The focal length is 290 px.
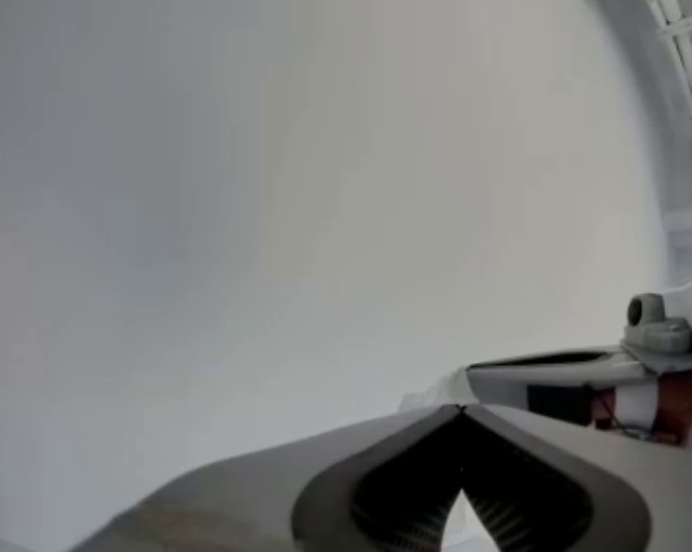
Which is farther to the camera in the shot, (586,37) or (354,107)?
(586,37)

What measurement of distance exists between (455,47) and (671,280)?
188.3 centimetres

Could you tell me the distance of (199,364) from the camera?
318 mm

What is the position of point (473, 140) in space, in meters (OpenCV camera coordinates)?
(0.201, -0.229, 0.425)

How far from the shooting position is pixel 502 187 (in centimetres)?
45.2

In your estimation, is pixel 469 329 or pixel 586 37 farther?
pixel 586 37

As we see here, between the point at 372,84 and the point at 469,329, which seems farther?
the point at 469,329

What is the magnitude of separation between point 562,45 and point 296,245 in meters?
0.906

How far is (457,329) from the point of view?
0.430 metres

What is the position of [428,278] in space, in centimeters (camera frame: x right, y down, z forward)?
(11.5, 0.5, 40.7)

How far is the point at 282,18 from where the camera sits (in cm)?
31.4

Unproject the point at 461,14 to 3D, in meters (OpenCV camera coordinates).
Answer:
(0.177, -0.497, 0.403)

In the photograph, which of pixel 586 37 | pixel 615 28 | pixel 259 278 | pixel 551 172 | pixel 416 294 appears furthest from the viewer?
pixel 615 28

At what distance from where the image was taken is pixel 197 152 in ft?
0.996

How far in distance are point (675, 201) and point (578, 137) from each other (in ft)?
4.997

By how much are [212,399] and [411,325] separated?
0.258 m

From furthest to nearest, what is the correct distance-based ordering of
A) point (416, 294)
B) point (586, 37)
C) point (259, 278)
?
point (586, 37), point (416, 294), point (259, 278)

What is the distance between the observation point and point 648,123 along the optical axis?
2.706 ft

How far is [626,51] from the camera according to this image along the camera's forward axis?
0.755 m

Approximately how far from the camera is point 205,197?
31.1 cm

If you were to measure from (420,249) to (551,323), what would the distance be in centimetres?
37.8

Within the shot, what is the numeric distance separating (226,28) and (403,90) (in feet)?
0.811

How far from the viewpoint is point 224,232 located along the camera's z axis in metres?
0.320
